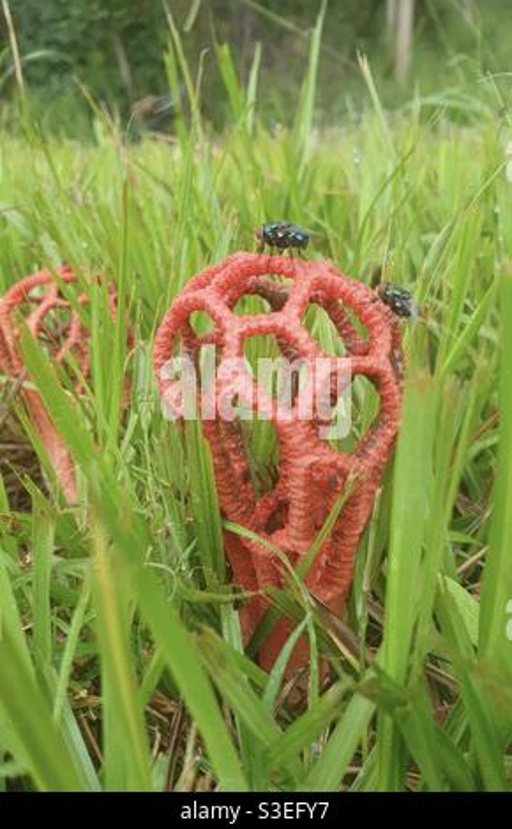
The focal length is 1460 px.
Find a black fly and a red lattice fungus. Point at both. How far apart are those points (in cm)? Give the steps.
Black fly: at (281, 237), depth ≈ 28.6 cm
Red lattice fungus: at (292, 433), depth ≈ 25.4 cm
Gap in the image plane ≈ 3.8 cm
Depth gap = 28.6 − 25.4 = 3.2 cm
Distance = √(gap in the image plane² + depth gap²) = √(3.8² + 3.2²) = 5.0 cm
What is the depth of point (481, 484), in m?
0.332
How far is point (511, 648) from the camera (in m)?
0.233
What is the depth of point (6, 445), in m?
0.356
